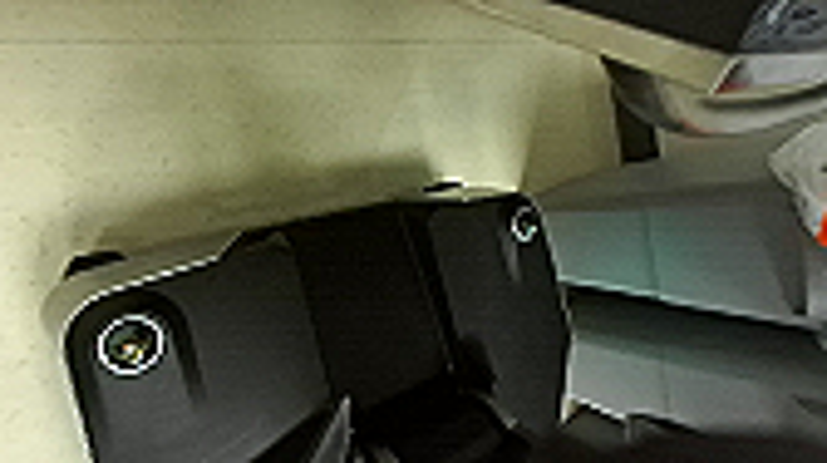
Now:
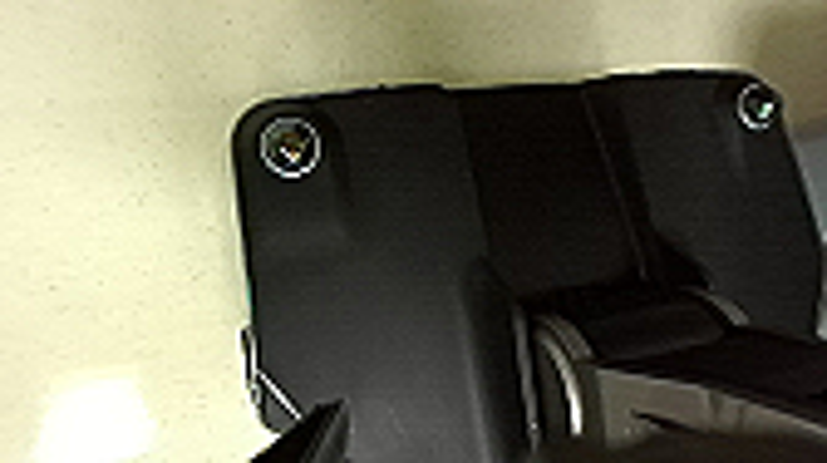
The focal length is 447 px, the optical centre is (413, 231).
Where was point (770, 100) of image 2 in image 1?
[536, 224]
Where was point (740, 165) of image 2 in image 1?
[515, 271]
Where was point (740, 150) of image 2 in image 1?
[515, 258]
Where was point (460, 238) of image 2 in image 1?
[305, 386]
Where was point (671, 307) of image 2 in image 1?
[468, 421]
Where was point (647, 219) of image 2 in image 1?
[452, 329]
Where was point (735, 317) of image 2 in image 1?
[508, 420]
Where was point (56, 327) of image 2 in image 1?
out of view
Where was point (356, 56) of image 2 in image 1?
[181, 154]
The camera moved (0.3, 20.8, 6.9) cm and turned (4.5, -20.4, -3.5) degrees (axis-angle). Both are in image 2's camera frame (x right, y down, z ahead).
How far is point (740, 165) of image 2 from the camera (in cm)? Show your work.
Same point in image 1: (515, 271)
Lens distortion: small
Corrected for the turn = (515, 271) rotated by (-4.5, 20.4, 3.5) degrees = (704, 330)
Disparity in y = 330 - 165 = 165 px
Pixels from centre = 330 - 231 = 99 px
Depth = (focal length * move down - pixels from centre * move ahead) / disparity = (447 * 20.8 - 99 * 6.9) / 165 = (9297.6 - 683.1) / 165 = 8614.5 / 165 = 52.2 cm
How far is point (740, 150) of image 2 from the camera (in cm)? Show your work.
Same point in image 1: (515, 258)
Lens distortion: small
Corrected for the turn = (515, 258) rotated by (-4.5, 20.4, 3.5) degrees = (705, 314)
Disparity in y = 314 - 150 = 164 px
Pixels from centre = 314 - 231 = 83 px
Depth = (focal length * move down - pixels from centre * move ahead) / disparity = (447 * 20.8 - 83 * 6.9) / 164 = (9297.6 - 572.7) / 164 = 8724.9 / 164 = 53.2 cm
